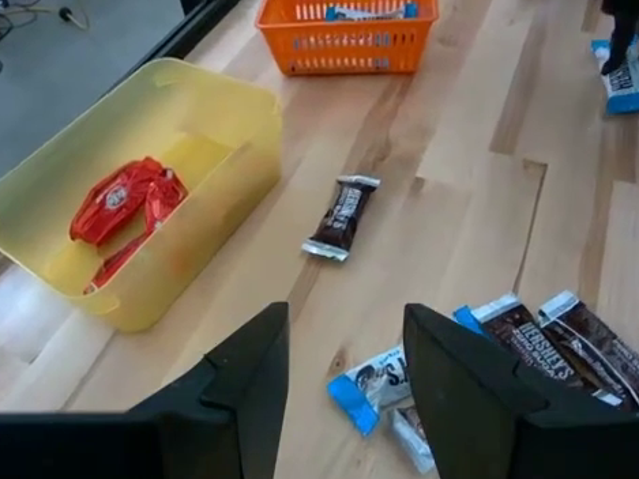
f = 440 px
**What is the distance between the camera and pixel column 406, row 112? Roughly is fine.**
Roughly 38 cm.

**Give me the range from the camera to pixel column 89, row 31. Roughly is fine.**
Around 221 cm.

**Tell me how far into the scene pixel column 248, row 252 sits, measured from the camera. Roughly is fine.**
Estimated at 31 cm.

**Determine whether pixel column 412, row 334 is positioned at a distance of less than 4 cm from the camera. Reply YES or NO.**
NO

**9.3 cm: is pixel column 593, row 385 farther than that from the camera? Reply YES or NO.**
YES

